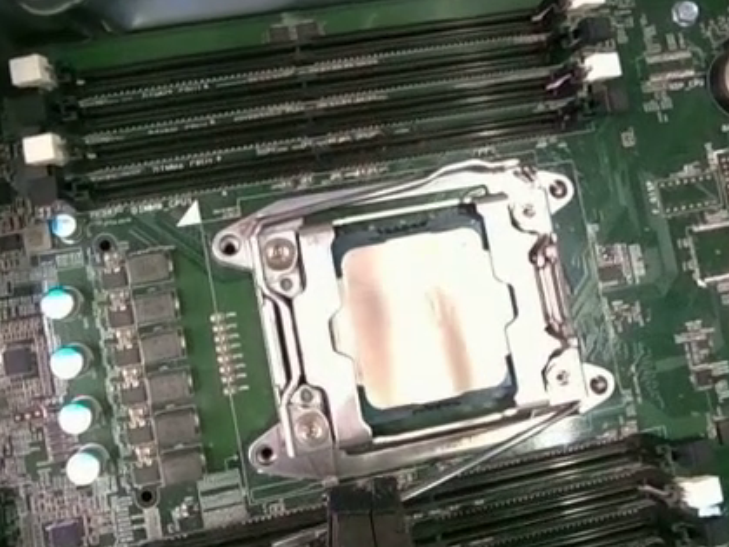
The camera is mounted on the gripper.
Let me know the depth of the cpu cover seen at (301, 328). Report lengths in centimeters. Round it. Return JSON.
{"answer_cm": 18}
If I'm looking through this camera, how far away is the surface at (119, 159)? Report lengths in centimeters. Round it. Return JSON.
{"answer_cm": 18}
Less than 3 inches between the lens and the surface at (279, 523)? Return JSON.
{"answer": false}
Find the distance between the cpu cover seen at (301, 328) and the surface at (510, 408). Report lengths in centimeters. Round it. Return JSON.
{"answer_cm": 6}
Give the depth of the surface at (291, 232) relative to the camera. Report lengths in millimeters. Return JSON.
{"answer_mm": 182}
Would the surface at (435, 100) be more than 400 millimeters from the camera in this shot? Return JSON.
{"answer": false}
